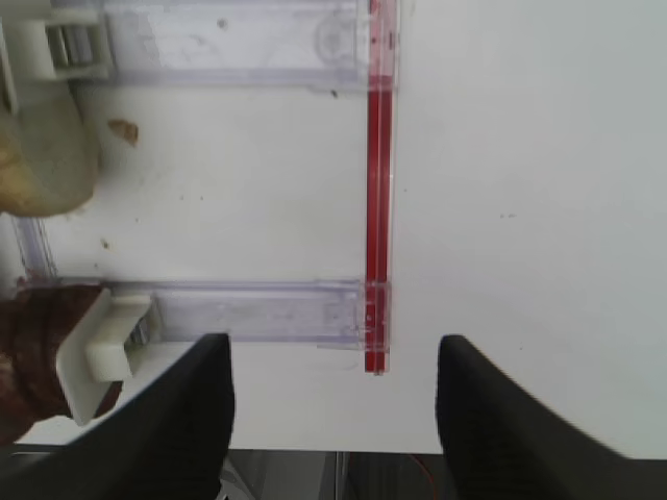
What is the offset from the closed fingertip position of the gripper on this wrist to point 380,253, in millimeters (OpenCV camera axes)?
(21, -24, 122)

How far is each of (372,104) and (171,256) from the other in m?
0.119

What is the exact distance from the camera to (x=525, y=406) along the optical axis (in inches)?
3.35

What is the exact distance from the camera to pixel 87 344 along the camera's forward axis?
215 millimetres

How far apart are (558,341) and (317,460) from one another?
15.5 centimetres

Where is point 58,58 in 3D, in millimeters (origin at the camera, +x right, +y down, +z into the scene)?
(-95, -60, 175)

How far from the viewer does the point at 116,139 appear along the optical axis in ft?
0.738

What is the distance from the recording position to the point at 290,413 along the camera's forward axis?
0.919ft

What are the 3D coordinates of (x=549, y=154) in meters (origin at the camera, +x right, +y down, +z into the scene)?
(0.092, -0.034, 0.221)

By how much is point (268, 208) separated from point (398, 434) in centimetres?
14.8

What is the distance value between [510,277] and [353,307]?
77mm

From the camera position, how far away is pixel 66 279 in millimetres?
252

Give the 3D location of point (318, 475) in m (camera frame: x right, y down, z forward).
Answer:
(-0.011, 0.149, 0.316)

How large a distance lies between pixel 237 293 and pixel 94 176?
84mm

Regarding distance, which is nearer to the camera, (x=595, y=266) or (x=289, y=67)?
(x=289, y=67)

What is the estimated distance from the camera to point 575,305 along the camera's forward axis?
24.9 cm

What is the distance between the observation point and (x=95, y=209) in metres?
0.238

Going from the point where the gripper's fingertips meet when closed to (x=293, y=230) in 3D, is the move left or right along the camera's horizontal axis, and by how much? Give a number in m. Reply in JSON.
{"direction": "left", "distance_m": 0.020}

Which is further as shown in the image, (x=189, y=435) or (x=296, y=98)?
(x=296, y=98)

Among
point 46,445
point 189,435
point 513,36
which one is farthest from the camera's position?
point 46,445

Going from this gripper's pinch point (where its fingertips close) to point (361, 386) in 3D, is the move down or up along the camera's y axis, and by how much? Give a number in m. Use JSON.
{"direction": "down", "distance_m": 0.049}

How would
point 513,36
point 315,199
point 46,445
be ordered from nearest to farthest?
point 513,36
point 315,199
point 46,445

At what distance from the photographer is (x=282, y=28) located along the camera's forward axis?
0.673ft

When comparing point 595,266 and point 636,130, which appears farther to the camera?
point 595,266

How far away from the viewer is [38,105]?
17.7 cm

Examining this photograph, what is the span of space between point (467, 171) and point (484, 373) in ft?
0.469

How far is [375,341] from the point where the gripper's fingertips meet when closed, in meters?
0.144
